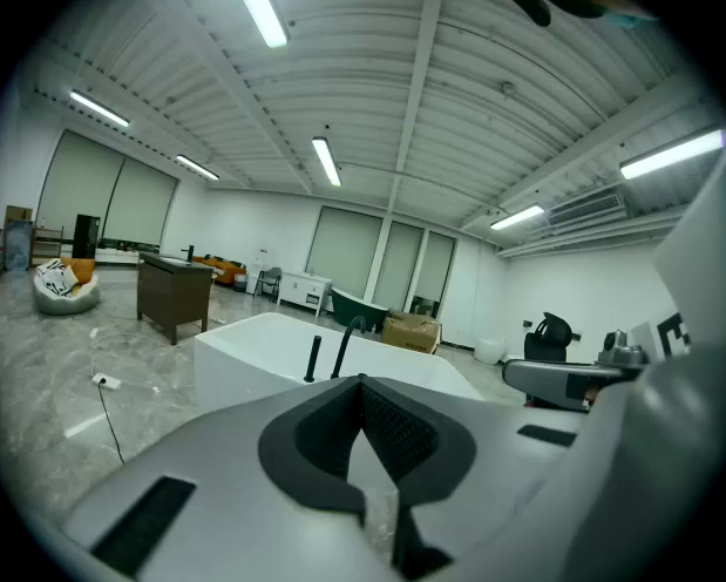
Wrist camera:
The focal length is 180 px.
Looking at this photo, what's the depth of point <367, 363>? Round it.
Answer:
1.3 meters
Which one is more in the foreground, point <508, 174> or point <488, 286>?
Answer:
point <508, 174>
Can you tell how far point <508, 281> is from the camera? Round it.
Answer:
3.8 meters
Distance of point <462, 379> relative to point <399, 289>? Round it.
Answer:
3.3 meters
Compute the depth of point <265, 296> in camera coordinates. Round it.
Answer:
4.1 meters
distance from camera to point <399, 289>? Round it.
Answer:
4.2 meters
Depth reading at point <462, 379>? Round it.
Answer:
1.0 meters
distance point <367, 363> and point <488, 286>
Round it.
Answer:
4.2 meters
